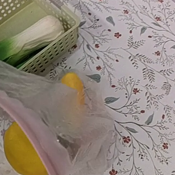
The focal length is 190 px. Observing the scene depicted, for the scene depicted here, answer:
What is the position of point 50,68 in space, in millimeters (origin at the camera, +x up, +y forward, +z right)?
(43, 410, -83)

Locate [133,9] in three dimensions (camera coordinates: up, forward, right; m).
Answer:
(0.209, 0.460, 0.130)

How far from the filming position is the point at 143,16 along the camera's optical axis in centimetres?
45.3

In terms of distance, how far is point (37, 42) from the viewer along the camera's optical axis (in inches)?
14.02

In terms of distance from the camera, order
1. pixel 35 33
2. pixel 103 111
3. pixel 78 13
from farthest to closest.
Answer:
1. pixel 78 13
2. pixel 103 111
3. pixel 35 33

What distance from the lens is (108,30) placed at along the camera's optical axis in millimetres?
439

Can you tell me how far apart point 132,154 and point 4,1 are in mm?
465

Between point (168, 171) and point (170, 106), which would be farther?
point (170, 106)

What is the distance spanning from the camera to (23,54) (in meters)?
0.363

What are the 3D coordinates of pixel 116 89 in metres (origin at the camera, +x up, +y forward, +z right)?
(-0.004, 0.399, 0.062)

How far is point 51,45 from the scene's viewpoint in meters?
0.335

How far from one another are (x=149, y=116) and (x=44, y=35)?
0.278 metres

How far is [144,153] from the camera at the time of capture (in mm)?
361

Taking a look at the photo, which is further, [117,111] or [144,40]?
[144,40]

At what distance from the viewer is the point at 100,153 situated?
35.7 cm

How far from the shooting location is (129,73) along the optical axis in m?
0.409

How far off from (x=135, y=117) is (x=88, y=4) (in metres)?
0.312

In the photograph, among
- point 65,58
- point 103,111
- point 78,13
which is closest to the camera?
point 103,111

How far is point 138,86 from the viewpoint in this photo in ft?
1.315

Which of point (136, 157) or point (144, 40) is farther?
point (144, 40)

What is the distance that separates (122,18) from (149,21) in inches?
2.90

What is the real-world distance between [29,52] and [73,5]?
0.193 metres

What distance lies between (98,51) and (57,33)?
0.372 feet
